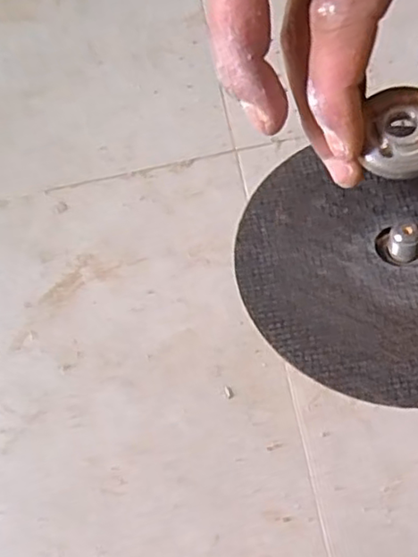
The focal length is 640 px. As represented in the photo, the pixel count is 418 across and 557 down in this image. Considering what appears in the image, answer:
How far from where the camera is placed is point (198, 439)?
40.6 cm

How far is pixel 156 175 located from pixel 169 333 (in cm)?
11.0

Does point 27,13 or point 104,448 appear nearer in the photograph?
point 104,448

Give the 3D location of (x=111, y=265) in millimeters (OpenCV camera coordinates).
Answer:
(-65, -9, 432)

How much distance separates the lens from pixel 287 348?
0.616 ft

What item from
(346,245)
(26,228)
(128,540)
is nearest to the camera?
(346,245)

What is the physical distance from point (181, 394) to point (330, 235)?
0.23 meters

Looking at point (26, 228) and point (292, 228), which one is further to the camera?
point (26, 228)

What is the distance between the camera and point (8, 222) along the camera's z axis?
44.3 centimetres

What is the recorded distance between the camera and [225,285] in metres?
0.42

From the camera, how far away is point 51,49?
46.8 cm

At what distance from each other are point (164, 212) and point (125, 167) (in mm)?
44

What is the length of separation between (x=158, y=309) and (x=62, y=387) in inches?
3.08

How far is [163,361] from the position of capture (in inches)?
16.37

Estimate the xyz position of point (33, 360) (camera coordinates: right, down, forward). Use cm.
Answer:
(-11.3, 5.3, 42.3)

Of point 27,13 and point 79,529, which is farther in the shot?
point 27,13

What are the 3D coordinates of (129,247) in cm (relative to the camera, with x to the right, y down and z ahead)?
(-5.3, -2.1, 43.4)

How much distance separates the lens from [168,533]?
0.40m

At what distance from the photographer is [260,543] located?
392 millimetres

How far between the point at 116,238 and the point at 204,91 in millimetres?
122

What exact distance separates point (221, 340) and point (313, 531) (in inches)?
5.05

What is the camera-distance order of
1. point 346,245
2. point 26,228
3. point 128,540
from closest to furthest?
point 346,245 → point 128,540 → point 26,228

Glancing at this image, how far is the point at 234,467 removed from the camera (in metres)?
0.40
